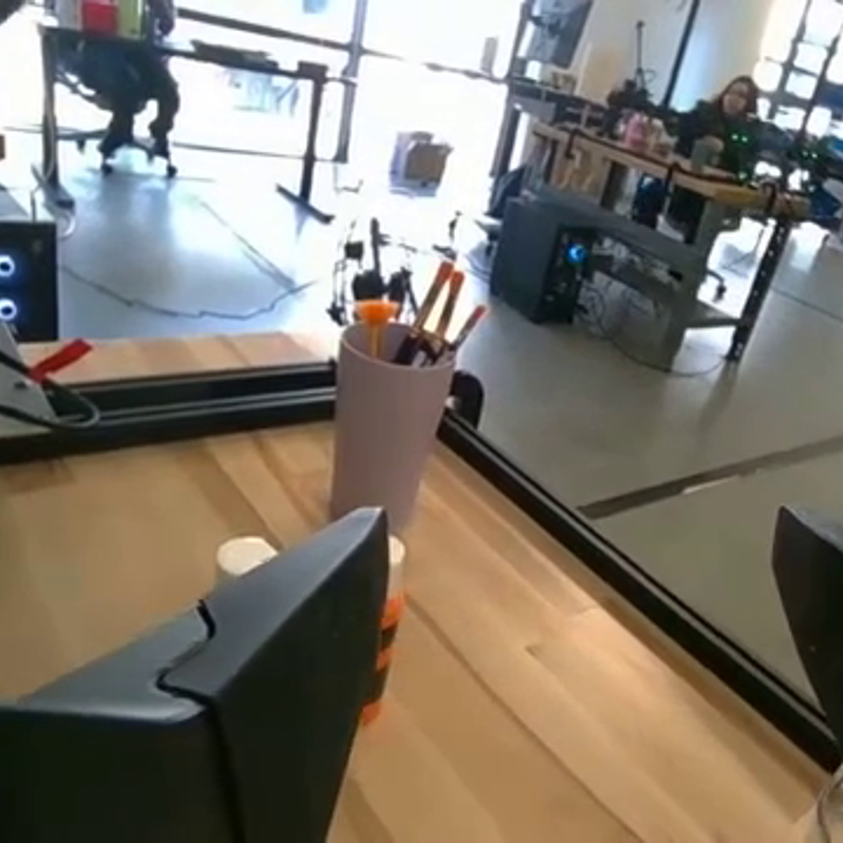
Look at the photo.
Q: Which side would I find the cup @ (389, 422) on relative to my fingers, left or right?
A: left
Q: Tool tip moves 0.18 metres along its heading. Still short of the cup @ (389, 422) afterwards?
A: yes
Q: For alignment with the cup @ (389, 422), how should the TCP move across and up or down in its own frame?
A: left 0.099 metres, down 0.119 metres
